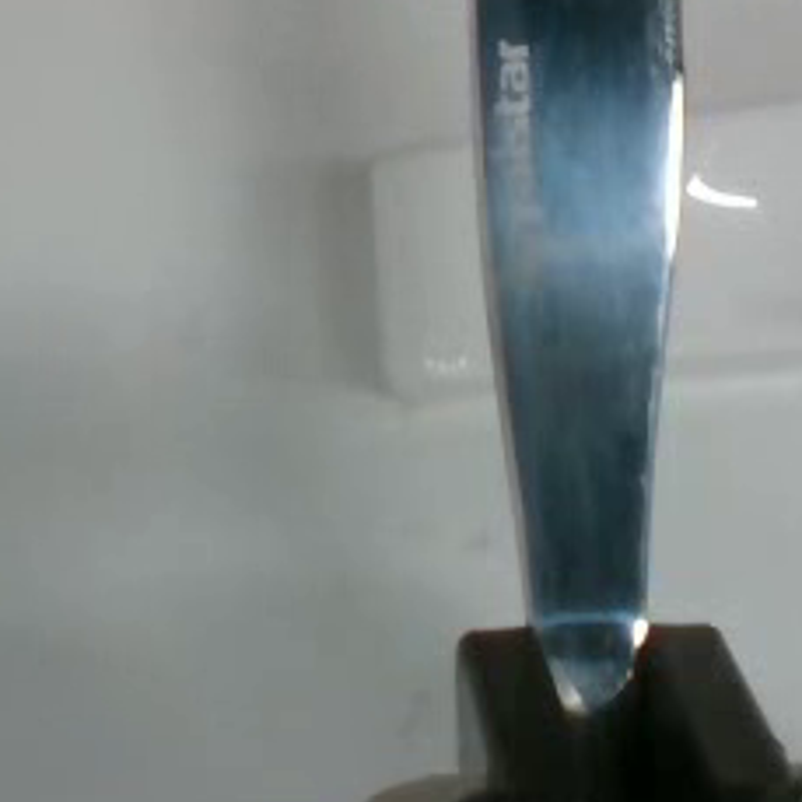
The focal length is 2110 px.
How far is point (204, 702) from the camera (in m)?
0.292
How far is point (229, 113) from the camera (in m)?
0.294
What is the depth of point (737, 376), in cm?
27.4
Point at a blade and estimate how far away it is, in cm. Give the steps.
Location: (579, 15)
Opposite edges: (482, 192), (678, 185)
Apparent size = sqrt((678 - 482)**2 + (192 - 185)**2) = 196 px
Actual size ~ 1.7 cm
Distance = focal length * actual size / apparent size = 2110 * 1.7 / 196 = 18.3 cm
